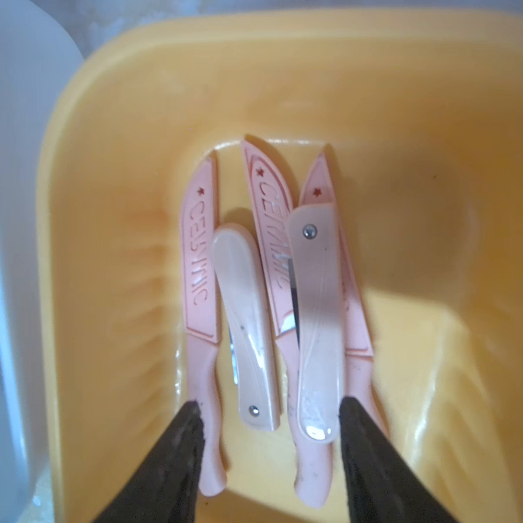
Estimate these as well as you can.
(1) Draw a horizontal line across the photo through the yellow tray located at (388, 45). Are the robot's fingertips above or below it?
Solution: Below.
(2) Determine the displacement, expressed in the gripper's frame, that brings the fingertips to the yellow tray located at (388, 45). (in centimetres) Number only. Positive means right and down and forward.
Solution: 3.1, -10.0, 2.7
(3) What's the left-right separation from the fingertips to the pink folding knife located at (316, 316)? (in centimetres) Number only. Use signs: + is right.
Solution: 2.3
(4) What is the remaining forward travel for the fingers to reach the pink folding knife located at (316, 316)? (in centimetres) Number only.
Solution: 5.1
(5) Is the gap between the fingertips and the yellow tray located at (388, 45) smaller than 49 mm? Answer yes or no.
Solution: No.
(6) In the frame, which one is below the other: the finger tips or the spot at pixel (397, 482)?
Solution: The spot at pixel (397, 482).
